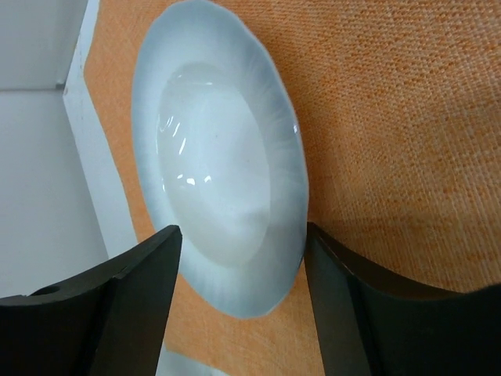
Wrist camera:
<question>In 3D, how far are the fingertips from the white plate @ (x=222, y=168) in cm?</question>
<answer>7.1</answer>
